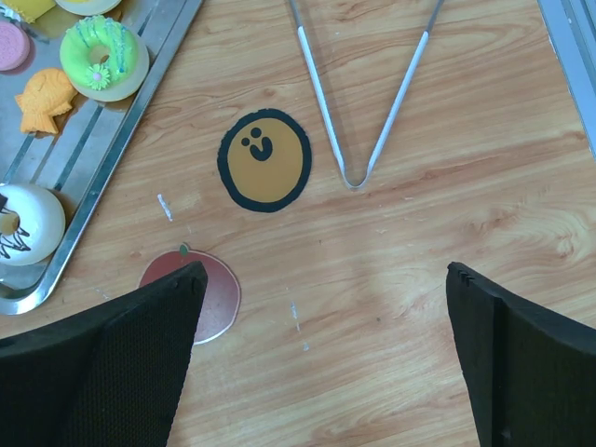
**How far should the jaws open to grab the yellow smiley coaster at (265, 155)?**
roughly 8.3 cm

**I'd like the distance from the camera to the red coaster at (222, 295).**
roughly 33.9 cm

